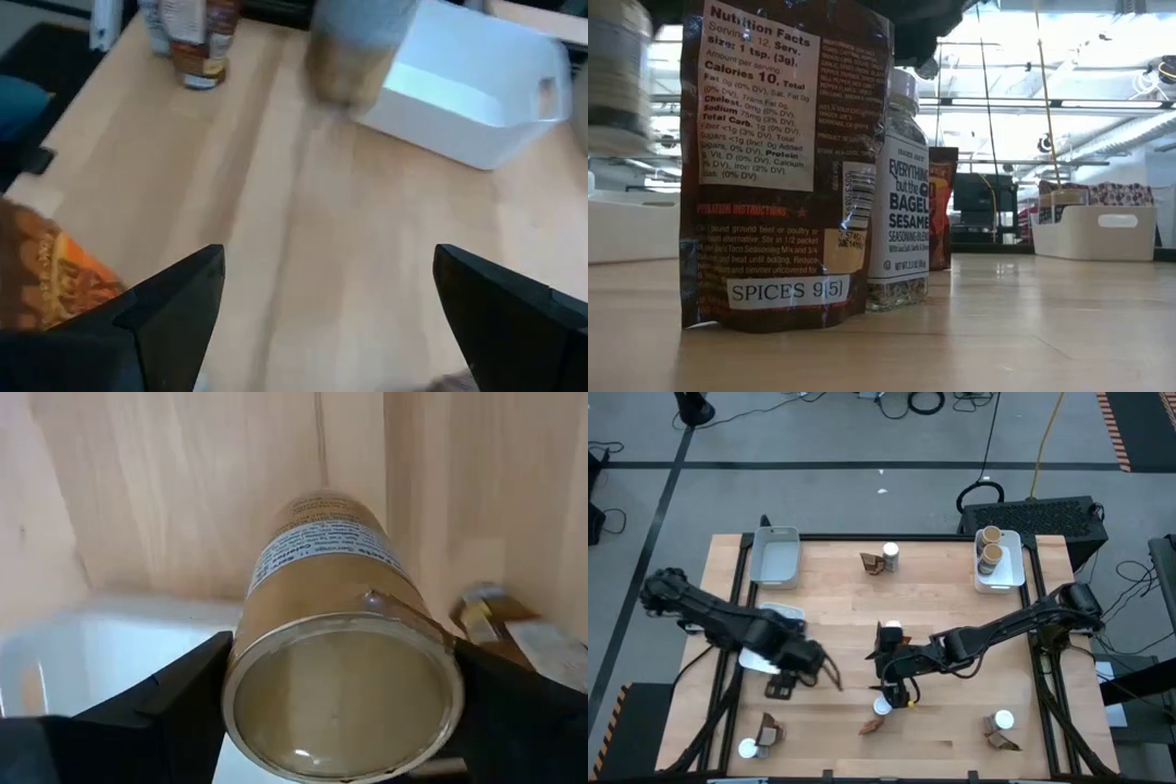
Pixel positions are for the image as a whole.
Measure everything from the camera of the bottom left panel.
Give me the side offset to the white tray at (111, 648), measured from the fingertips. Reply in plain English.
The horizontal offset in the image from the tool tip to the white tray at (111, 648) is 6.5 inches to the left.

Is the gap between the fingertips and the tan spice jar at (341, 653) smaller than 2 inches? Write 1 for yes and 0 for no.
1

5 inches forward along the gripper axis — would that still leave it short of the white tray at (111, 648)? Write 1 for yes and 0 for no.
1

